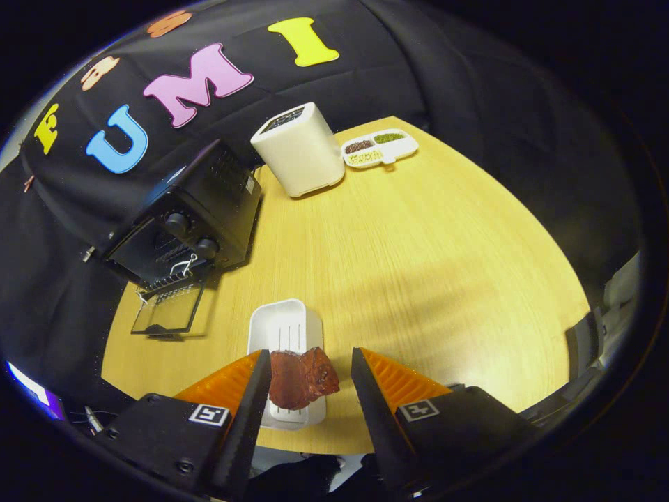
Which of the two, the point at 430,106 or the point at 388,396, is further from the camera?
the point at 430,106

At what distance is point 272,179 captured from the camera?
0.550m

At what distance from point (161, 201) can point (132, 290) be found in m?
0.585

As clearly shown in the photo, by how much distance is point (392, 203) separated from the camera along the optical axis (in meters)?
0.327

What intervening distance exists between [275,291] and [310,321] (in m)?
0.110

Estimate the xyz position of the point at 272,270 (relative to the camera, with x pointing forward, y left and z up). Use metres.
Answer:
(0.335, 0.094, -0.033)

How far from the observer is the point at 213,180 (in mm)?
326

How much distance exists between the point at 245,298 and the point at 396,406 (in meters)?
0.296

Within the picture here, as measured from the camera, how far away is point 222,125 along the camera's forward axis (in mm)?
621

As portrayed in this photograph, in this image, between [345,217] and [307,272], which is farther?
[345,217]

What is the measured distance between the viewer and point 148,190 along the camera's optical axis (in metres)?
0.695

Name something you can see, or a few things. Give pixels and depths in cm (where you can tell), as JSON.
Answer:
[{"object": "glass door", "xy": [168, 312]}, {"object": "toaster oven", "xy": [194, 209], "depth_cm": 26.7}, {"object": "white tray", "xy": [285, 325], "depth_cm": 24.8}, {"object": "divided white dish", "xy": [380, 148], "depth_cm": 41.8}, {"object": "dark red food", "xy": [302, 377]}, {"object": "table", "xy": [411, 265], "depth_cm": 25.1}]

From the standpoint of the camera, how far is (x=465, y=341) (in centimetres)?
17.3

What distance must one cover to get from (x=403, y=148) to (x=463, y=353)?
406 mm

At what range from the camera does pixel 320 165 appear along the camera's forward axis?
14.61 inches

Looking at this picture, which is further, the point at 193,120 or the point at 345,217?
the point at 193,120

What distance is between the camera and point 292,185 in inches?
15.93

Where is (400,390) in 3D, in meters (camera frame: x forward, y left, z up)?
(0.084, -0.033, -0.073)
